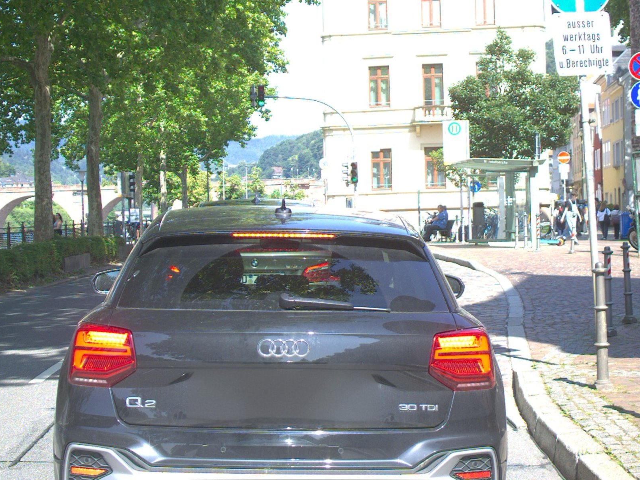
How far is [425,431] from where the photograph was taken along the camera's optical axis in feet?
16.0

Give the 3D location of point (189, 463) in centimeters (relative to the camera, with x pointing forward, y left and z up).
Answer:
(489, 47, -79)

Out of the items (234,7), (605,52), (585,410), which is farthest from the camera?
(234,7)

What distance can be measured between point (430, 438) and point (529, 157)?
39.2 metres

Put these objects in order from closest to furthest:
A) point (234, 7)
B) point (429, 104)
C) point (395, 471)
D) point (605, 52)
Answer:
1. point (395, 471)
2. point (605, 52)
3. point (234, 7)
4. point (429, 104)

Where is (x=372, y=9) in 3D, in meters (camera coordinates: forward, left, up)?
(68.95, -2.63, 11.53)

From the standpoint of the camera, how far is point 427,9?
68.6m

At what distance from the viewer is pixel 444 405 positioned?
4938mm

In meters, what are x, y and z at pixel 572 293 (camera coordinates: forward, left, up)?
(20.28, -3.73, -0.78)

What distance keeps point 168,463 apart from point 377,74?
64.8 m

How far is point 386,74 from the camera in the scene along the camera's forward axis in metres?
69.1

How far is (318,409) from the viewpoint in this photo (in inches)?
201

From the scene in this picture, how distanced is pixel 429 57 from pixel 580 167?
929 centimetres

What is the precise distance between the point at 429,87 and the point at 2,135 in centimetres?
2647

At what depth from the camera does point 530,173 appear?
39719mm

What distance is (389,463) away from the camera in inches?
194

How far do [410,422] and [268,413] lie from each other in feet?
1.86

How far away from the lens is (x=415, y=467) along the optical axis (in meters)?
4.86

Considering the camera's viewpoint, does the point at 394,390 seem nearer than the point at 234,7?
Yes

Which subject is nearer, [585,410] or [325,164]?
[585,410]

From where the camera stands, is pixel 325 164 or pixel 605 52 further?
pixel 325 164

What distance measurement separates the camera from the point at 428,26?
2701 inches

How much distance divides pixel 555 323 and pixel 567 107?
93.4 ft
